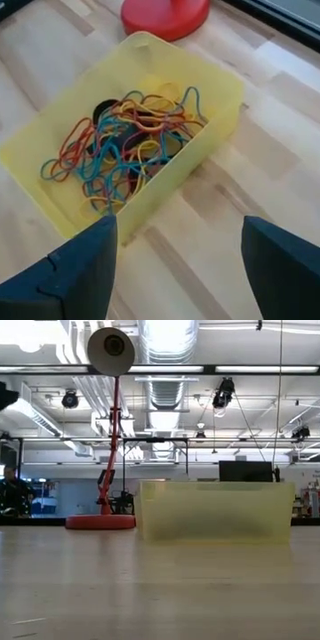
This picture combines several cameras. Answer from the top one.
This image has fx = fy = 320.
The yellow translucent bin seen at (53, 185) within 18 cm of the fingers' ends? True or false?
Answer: false
